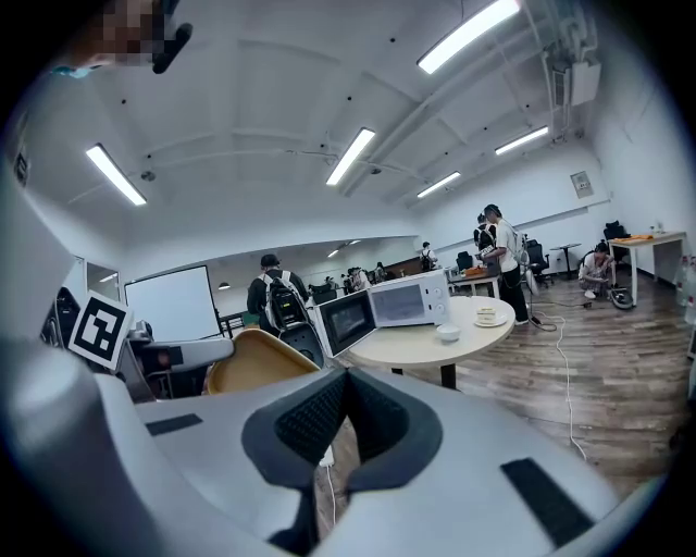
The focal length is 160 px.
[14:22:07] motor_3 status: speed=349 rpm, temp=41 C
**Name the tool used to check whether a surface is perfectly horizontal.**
A spirit level

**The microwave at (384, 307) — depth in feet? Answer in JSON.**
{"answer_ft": 3}

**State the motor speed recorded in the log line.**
The recorded motor speed is 349 rpm.

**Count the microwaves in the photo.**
There is one microwave.

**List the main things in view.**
Microwave, round table, bowl, plate, chairs, whiteboard, people, ceiling lights

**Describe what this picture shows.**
A fisheye view past a gripper shows a bright room with a wooden floor, several people and a round table holding a microwave with its door open.

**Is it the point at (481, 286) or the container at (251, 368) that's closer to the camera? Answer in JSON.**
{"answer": "container at (251, 368)"}

